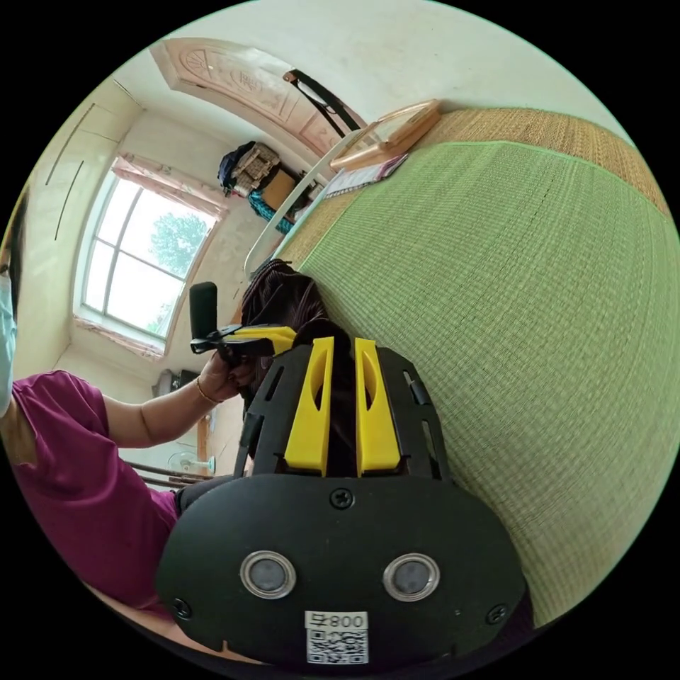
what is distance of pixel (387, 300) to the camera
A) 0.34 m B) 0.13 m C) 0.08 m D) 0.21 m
A
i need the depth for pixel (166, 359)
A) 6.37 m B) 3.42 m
B
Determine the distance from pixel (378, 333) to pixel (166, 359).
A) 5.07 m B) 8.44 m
A
